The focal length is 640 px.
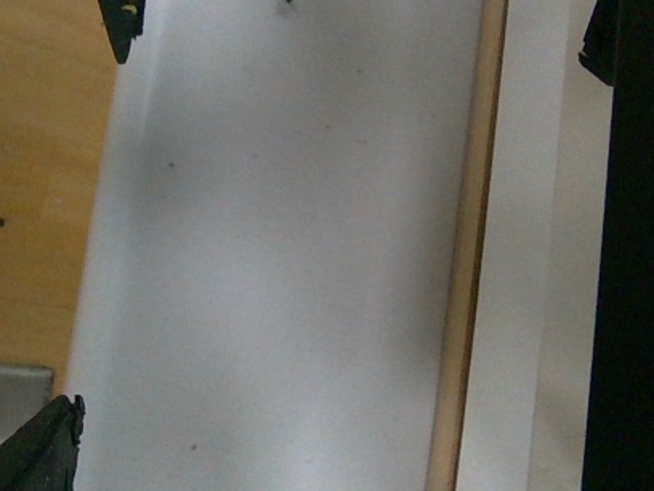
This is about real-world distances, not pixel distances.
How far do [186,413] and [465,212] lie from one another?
16.5 cm

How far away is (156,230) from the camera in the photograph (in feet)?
0.758

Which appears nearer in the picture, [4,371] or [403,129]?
[4,371]

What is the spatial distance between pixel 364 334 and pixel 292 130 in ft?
0.307

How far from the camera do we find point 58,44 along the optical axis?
0.709 feet

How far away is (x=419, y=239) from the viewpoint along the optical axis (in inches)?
11.87

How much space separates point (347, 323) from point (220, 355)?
0.199 feet

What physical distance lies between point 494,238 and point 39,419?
25.0 centimetres

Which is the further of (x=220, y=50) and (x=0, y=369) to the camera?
(x=220, y=50)

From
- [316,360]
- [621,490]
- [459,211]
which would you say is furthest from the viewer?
[459,211]

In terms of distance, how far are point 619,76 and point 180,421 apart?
191 mm

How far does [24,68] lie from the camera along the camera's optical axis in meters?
0.209

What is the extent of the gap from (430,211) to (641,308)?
0.221 metres

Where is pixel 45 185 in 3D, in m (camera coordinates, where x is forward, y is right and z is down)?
(0.211, -0.097, -0.021)

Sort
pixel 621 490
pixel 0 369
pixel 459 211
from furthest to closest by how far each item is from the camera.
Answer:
pixel 459 211 → pixel 0 369 → pixel 621 490

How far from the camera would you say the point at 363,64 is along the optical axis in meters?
0.288

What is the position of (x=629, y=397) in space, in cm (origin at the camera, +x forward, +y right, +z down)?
(8.7, 3.9, 2.0)

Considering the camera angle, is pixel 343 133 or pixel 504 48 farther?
pixel 504 48

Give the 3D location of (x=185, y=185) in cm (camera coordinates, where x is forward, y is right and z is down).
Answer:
(23.8, -5.4, -2.3)

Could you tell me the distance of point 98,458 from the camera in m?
0.216

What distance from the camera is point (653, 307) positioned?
3.41 inches

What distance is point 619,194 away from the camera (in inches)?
3.63

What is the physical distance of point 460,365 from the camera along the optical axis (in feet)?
0.997
